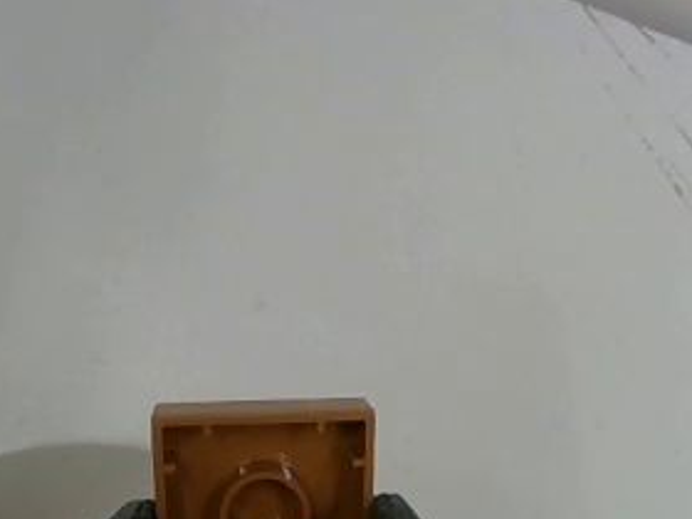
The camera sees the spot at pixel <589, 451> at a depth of 0.393 metres.
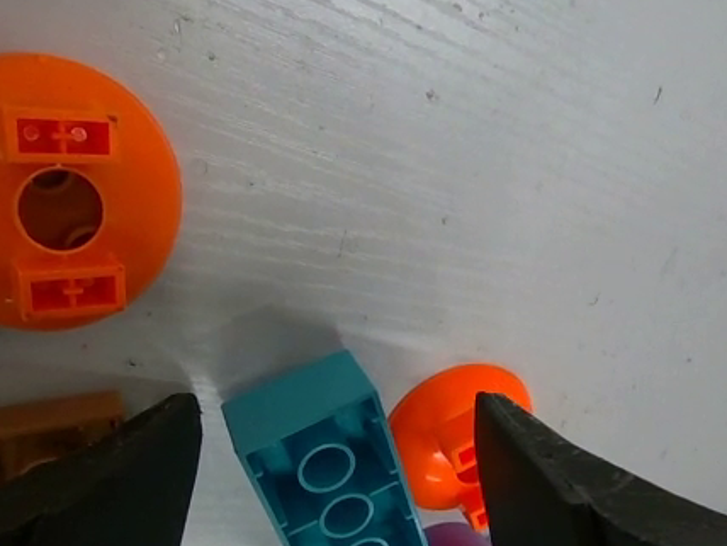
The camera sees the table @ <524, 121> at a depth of 0.152 metres.
